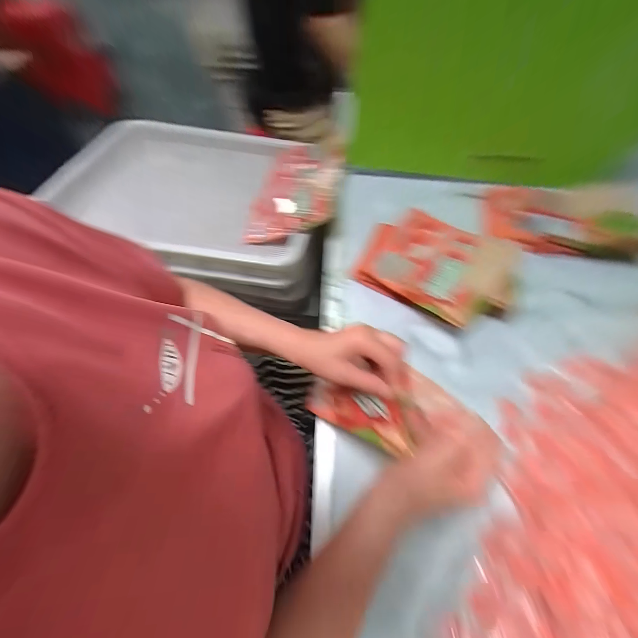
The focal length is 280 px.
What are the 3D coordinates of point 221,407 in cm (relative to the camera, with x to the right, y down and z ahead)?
(-8.8, 8.0, 25.0)

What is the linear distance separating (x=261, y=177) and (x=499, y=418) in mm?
802

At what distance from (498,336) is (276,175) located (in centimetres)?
66.8

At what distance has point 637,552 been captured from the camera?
304mm

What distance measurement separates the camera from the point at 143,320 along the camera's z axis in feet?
0.710

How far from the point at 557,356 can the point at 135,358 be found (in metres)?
0.613

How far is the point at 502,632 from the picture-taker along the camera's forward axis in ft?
1.049

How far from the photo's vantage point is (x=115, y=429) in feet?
0.583

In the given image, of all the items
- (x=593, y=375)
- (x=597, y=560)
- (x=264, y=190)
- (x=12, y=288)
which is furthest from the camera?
(x=264, y=190)

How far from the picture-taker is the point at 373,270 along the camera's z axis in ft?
1.832

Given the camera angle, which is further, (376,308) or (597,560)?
(376,308)

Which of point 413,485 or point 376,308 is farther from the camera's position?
point 376,308

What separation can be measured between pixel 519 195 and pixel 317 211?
1.504 ft

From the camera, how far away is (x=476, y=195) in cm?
64.7

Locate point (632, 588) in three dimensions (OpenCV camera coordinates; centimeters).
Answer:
(33.1, 28.5, 29.2)

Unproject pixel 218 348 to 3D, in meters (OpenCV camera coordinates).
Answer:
(-0.103, 0.030, 0.285)

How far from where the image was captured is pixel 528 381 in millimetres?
462

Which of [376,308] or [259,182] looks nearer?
[376,308]

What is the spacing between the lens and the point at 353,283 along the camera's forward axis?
0.559 metres

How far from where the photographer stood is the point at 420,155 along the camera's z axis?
840 mm

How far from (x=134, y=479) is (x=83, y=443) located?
0.129 ft

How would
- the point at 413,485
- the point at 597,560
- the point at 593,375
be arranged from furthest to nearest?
the point at 593,375 → the point at 597,560 → the point at 413,485

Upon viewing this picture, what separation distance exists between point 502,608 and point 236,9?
5.147 feet
